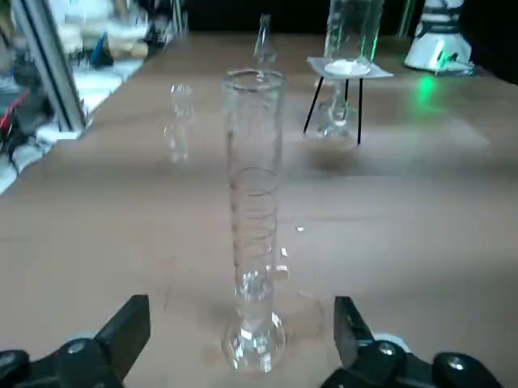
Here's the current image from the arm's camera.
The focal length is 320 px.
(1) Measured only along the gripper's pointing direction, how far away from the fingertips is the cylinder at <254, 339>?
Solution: 12 cm
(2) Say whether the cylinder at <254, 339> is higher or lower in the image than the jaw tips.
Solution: lower
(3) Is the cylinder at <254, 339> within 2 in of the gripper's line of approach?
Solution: no
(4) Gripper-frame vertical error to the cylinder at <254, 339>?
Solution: down by 10 cm
